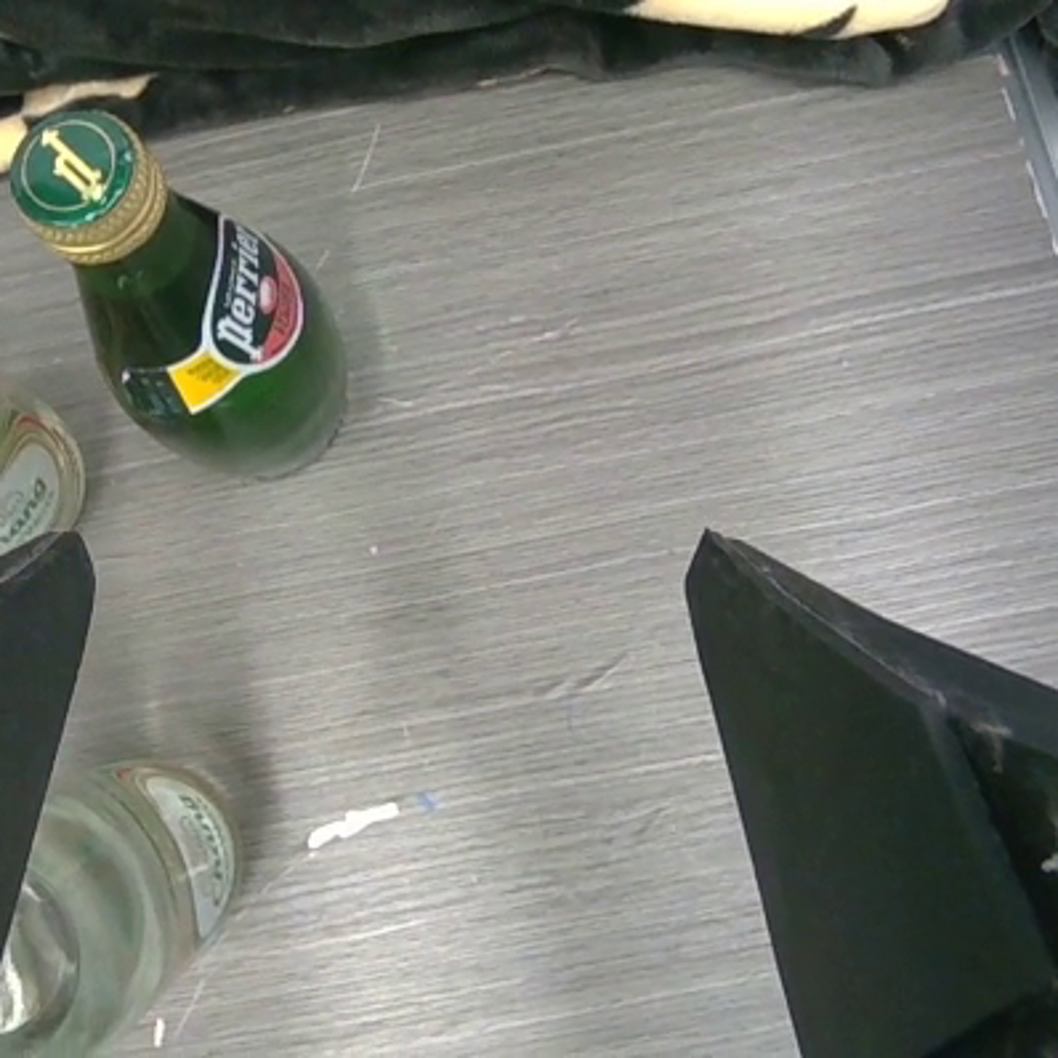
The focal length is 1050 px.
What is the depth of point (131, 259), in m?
0.22
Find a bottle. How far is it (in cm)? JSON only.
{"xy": [211, 325], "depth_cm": 25.0}
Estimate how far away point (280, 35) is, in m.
0.35
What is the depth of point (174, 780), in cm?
31.6
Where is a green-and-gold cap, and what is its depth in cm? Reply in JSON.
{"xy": [86, 182], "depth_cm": 19.7}
